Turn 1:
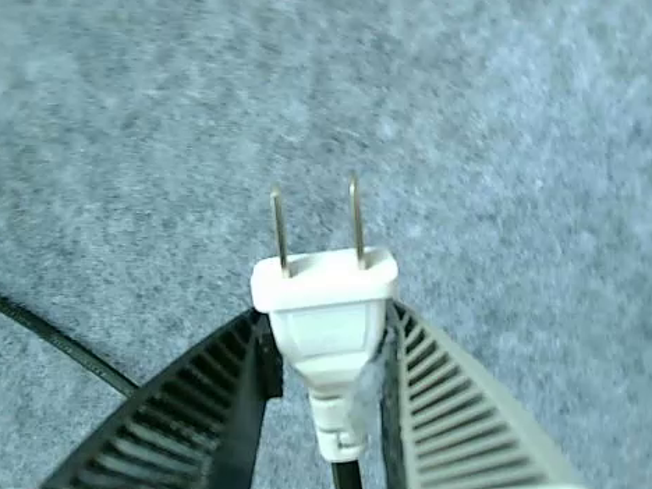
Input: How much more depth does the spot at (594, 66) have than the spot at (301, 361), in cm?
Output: 5.3 centimeters, approximately.
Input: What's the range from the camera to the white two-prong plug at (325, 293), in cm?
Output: 10.9 centimeters, roughly.
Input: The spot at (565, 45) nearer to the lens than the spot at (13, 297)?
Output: Yes
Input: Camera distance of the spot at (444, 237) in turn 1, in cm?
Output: Around 18.7 centimeters.
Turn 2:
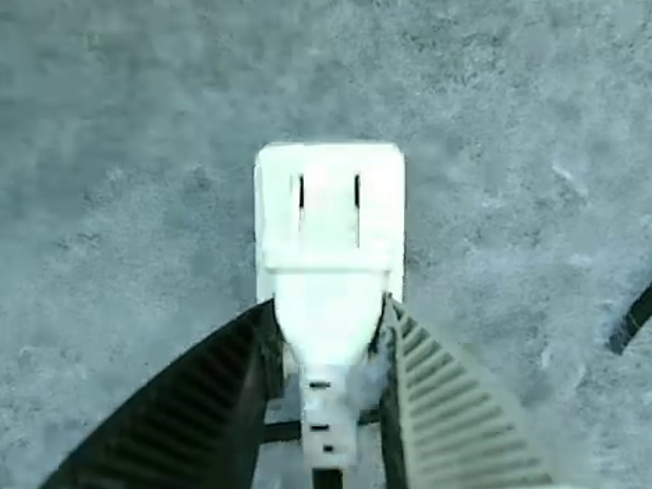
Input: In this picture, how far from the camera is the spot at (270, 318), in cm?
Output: I'd say 12.2 centimeters.
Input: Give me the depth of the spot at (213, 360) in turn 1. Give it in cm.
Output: About 11.0 centimeters.
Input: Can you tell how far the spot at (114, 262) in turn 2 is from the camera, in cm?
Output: Looks like 12.5 centimeters.
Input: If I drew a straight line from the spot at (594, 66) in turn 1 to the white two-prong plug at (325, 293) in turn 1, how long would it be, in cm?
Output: They're about 10.9 centimeters apart.
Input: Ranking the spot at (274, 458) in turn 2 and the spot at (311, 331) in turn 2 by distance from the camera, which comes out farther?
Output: The spot at (274, 458) in turn 2, it's more distant.
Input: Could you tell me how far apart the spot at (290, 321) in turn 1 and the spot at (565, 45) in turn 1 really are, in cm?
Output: I'd say 11.1 centimeters.
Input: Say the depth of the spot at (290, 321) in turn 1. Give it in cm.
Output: It's 11.2 centimeters away.
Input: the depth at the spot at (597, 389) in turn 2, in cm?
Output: Estimated at 13.4 centimeters.
